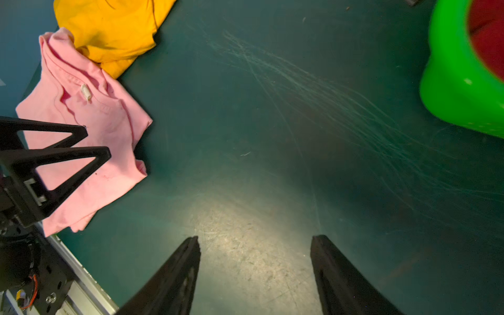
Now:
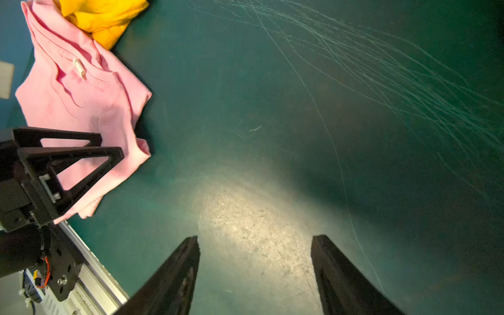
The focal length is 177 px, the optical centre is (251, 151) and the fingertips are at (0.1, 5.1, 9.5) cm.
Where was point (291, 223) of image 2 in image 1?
[273, 234]
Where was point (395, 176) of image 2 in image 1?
[352, 194]
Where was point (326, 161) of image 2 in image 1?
[302, 182]
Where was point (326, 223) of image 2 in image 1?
[301, 233]
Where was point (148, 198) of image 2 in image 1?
[145, 214]
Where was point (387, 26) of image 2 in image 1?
[344, 81]
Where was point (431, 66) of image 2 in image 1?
[375, 113]
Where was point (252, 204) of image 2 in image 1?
[241, 218]
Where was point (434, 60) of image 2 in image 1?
[377, 109]
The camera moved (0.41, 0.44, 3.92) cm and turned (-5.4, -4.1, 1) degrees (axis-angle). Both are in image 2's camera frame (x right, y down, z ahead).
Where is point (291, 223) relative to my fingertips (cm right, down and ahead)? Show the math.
In image 1: (273, 234)
Lens distortion: small
Without the rotation = (273, 234) rotated by (5.4, 4.1, -1) degrees = (286, 215)
Parallax in y = 215 − 223 = -8 px, too small to triangulate
Estimated depth ≈ 17.1 cm
Right of the camera ≈ 3.9 cm
Down from the camera ≈ 6.5 cm
From the fingertips = (right, down, depth) − fingertips = (3.9, 6.5, 17.1) − (0.1, 5.1, 9.5) = (3.8, 1.4, 7.6) cm
If I closed now, would that point be between the fingertips? no
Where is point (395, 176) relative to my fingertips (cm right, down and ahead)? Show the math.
In image 1: (352, 194)
Lens distortion: small
Without the rotation = (352, 194) rotated by (5.4, 4.1, -1) degrees = (368, 176)
Parallax in x = 368 − 395 = -27 px
Pixels from centre = 368 − 251 = 117 px
Depth = (focal length × move right − pixels from centre × move ahead) / parallax = (177 × 0.41 − 117 × 3.92) / (-27) = (72.57 − 458.64) / (-27) = -386.07 / (-27) = 14.3 cm
Right of the camera = (x − centre x) × depth / focal length = (395 − 251) × 14.3 / 177 = 11.6 cm
Down from the camera = (y − centre y) × depth / focal length = (176 − 151) × 14.3 / 177 = 2.0 cm
From the fingertips = (right, down, depth) − fingertips = (11.6, 2.0, 14.3) − (0.1, 5.1, 9.5) = (11.5, -3.1, 4.8) cm
If I closed now, would that point be between the fingertips? no
